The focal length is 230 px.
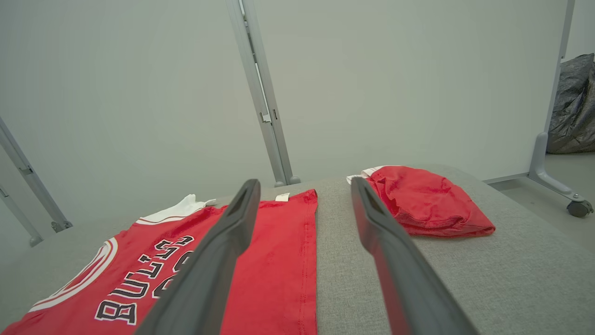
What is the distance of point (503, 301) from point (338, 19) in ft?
2.379

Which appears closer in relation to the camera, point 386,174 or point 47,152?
point 386,174

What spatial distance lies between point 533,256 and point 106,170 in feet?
3.826

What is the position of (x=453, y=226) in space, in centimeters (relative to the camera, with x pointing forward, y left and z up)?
(28.5, -19.6, -7.6)

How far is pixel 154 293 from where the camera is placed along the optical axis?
29.0cm

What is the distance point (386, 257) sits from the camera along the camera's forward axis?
7.0cm

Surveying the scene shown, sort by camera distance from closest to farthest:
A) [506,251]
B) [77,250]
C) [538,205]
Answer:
[506,251] → [77,250] → [538,205]

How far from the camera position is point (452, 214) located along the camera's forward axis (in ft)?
0.940

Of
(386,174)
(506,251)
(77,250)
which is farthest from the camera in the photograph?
(77,250)

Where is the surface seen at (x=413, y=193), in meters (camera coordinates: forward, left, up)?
(0.347, -0.176, -0.041)

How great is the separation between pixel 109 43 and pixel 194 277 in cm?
91.8

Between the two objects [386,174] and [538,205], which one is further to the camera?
[538,205]

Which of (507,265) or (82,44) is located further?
(82,44)

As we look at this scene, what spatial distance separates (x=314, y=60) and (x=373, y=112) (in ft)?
0.845

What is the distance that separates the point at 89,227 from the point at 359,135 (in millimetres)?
811

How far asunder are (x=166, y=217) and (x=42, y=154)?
30.67 inches

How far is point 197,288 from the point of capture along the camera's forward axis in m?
0.060

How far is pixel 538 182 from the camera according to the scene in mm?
848

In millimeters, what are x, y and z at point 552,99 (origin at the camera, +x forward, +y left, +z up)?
(743, -875, 232)

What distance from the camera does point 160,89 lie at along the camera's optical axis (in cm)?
72.9

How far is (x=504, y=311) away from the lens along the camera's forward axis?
0.684ft

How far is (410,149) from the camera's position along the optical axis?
2.688 feet

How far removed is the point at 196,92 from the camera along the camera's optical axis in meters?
0.734
